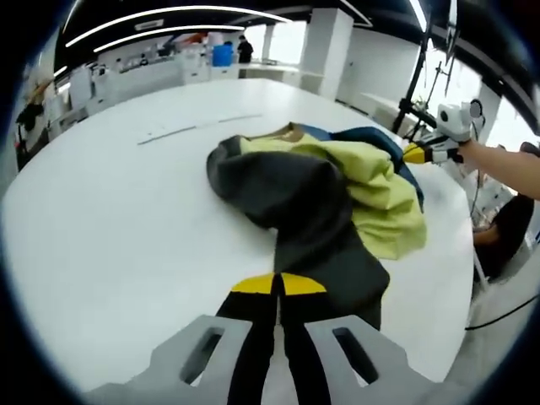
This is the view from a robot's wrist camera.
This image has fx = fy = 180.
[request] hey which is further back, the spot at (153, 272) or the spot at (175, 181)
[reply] spot at (175, 181)
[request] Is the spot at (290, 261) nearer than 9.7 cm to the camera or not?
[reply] No
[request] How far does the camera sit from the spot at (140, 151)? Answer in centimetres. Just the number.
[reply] 23.8
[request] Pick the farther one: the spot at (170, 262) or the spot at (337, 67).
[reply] spot at (337, 67)
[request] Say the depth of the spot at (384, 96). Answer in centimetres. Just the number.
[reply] 319.9
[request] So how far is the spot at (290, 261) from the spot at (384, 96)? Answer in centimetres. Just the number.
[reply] 472.5
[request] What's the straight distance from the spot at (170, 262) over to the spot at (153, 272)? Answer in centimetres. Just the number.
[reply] 2.0
